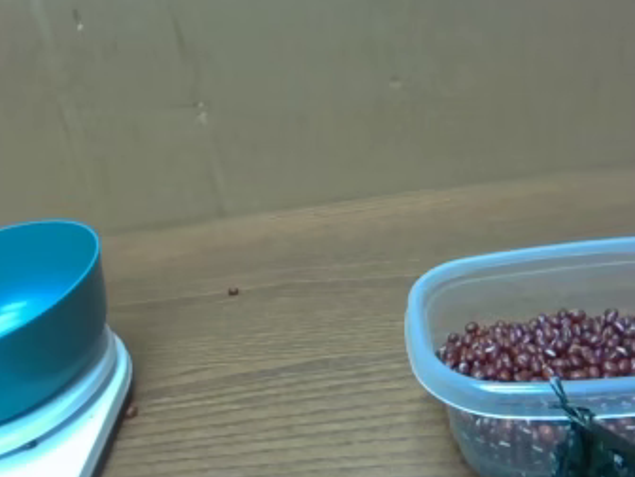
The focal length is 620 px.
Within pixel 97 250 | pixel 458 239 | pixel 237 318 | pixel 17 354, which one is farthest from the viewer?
pixel 458 239

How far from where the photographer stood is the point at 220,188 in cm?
63.8

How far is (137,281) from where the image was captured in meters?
0.55

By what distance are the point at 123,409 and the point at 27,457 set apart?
7.1 cm

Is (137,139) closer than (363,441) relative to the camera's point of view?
No

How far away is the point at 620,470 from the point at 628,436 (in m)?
0.20

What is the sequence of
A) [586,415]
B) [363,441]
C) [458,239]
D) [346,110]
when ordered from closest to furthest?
[586,415], [363,441], [458,239], [346,110]

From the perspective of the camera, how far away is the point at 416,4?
54.8 centimetres

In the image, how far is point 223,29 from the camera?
568 millimetres

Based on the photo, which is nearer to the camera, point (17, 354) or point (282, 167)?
point (17, 354)

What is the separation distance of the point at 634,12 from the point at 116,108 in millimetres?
482

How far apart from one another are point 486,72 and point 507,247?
0.563 ft

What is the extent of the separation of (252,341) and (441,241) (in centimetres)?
18.7

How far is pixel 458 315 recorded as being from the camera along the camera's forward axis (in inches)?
13.88

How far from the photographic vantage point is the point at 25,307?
1.445 ft

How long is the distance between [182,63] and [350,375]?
1.162 ft

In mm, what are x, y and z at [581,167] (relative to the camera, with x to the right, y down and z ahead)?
(248, -67, 601)

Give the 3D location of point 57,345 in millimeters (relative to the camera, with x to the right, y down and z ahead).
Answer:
(-147, 60, 336)

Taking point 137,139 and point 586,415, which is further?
point 137,139

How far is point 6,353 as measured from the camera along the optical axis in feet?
1.01

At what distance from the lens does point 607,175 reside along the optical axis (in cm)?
58.4

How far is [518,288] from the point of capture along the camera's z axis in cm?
35.2

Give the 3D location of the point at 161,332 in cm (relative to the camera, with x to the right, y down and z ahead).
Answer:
(-12.2, 7.3, 47.2)
